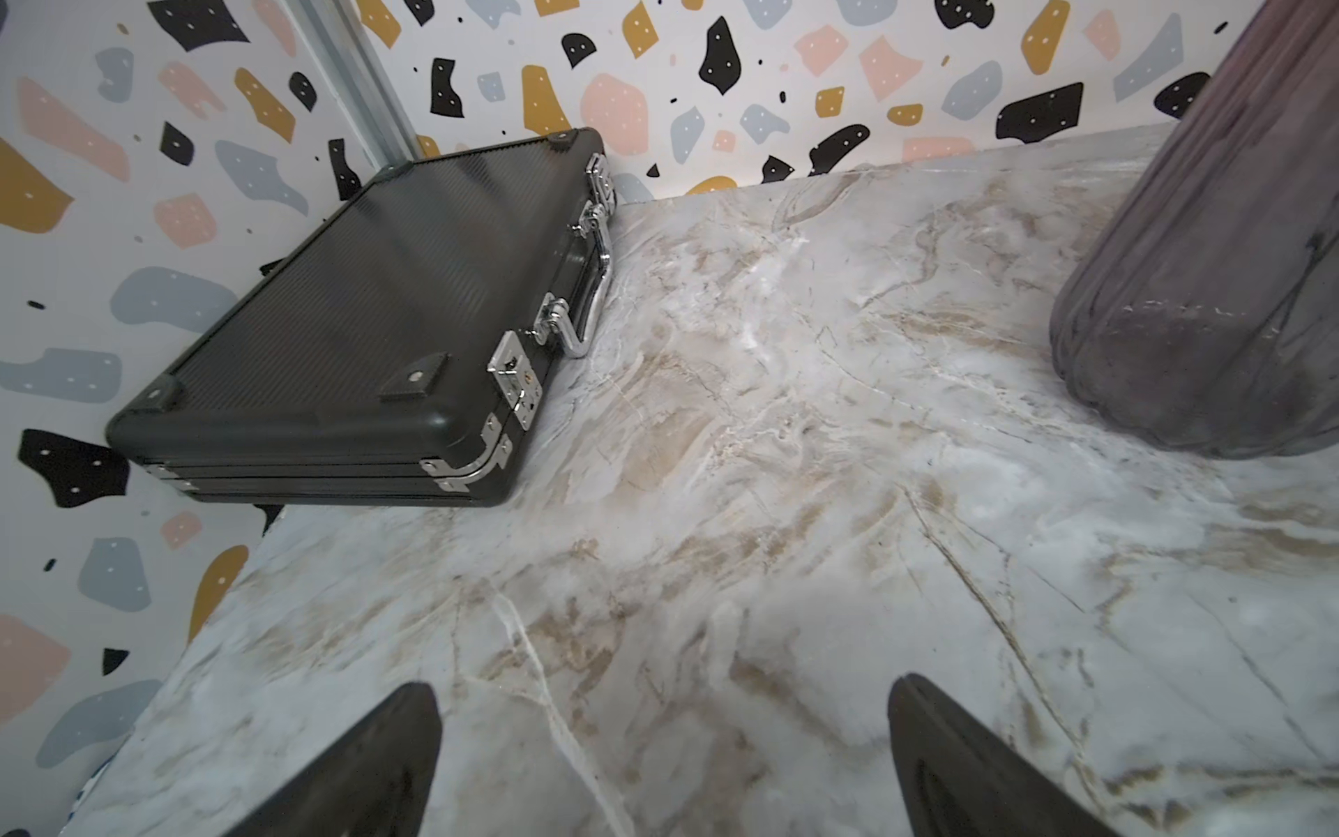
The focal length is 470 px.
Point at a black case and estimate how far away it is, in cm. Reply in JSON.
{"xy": [360, 388], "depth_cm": 21.1}
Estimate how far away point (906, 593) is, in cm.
17.3
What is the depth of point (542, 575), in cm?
20.7
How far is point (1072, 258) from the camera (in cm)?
26.5
